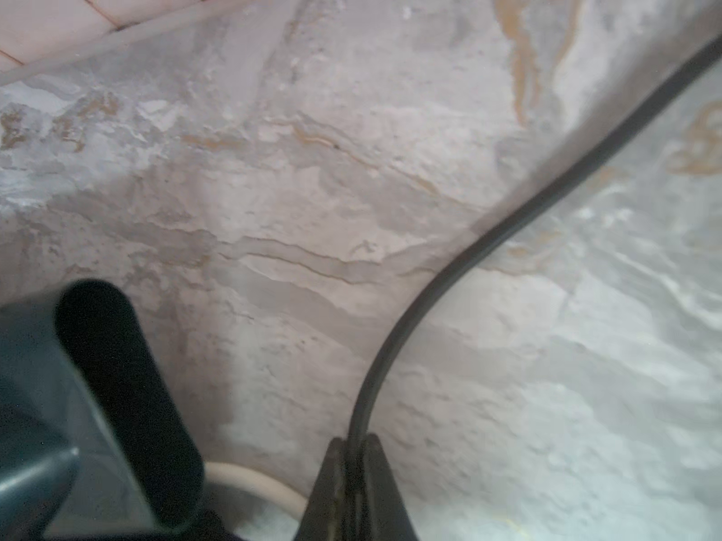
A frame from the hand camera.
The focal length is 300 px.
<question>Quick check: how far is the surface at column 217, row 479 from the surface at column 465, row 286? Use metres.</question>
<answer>0.103</answer>
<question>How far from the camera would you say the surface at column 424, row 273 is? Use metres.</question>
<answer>0.093</answer>
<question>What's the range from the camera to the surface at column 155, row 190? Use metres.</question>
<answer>0.116</answer>
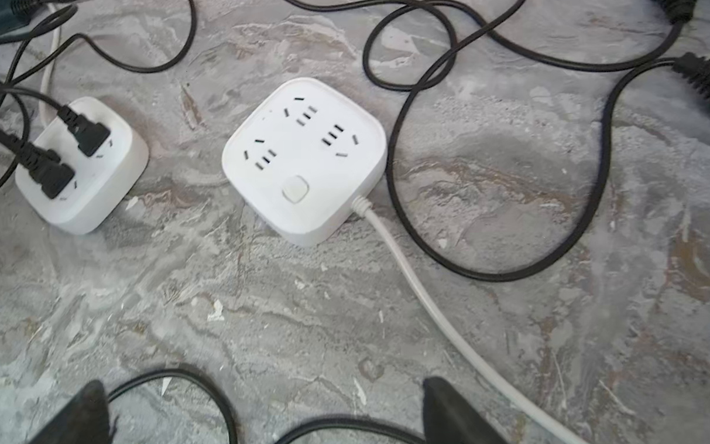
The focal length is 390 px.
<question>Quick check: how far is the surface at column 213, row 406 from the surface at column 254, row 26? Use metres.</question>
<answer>0.305</answer>
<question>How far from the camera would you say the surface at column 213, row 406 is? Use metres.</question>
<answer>0.248</answer>
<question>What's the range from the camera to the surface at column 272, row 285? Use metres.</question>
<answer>0.271</answer>
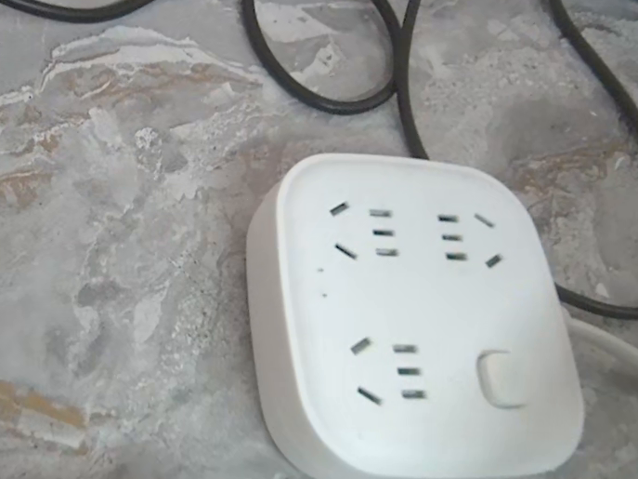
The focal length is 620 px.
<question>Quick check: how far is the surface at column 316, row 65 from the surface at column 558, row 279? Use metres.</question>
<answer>0.124</answer>
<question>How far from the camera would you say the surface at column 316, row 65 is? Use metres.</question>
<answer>0.269</answer>
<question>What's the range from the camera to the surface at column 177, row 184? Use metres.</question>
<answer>0.217</answer>
